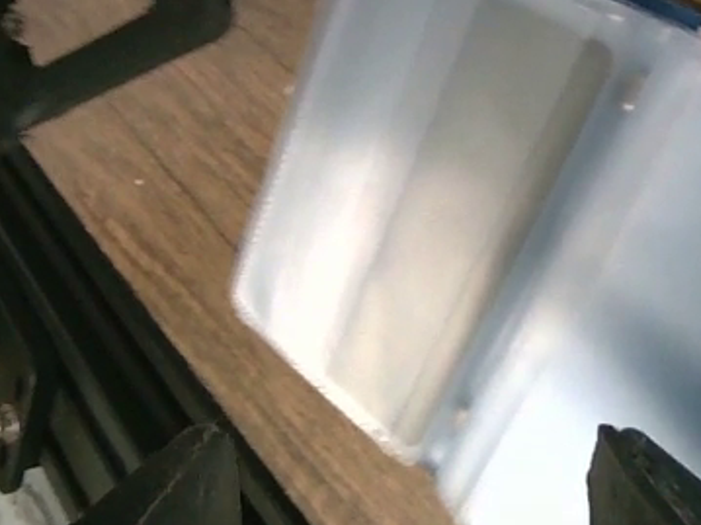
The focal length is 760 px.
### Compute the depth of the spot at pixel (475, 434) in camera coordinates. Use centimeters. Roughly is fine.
14 centimetres.

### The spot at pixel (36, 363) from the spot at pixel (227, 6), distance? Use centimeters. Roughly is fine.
20 centimetres.

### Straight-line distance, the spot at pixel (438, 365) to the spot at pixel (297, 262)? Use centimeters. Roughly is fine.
4 centimetres.

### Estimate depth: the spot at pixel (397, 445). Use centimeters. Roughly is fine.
16 centimetres.

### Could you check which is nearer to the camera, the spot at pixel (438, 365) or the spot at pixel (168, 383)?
The spot at pixel (438, 365).

